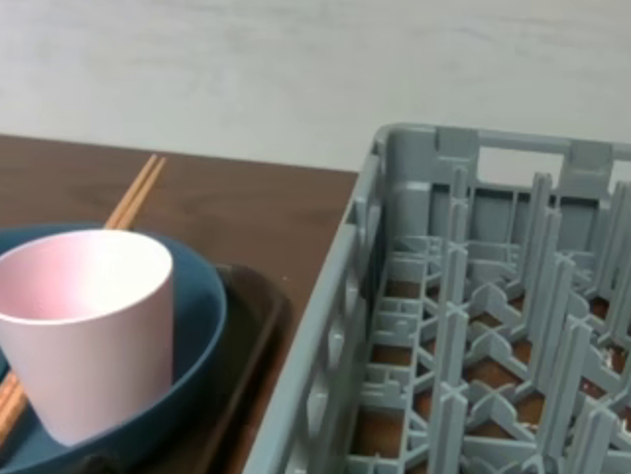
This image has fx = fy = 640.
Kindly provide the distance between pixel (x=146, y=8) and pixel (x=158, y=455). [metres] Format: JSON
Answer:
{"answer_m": 0.43}
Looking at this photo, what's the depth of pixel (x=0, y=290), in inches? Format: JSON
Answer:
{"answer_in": 12}
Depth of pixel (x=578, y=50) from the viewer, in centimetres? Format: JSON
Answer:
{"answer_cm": 53}
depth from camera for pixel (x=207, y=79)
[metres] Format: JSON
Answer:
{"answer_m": 0.63}
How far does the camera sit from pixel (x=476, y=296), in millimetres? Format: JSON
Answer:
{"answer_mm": 402}
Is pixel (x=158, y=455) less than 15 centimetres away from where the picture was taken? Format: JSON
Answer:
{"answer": false}
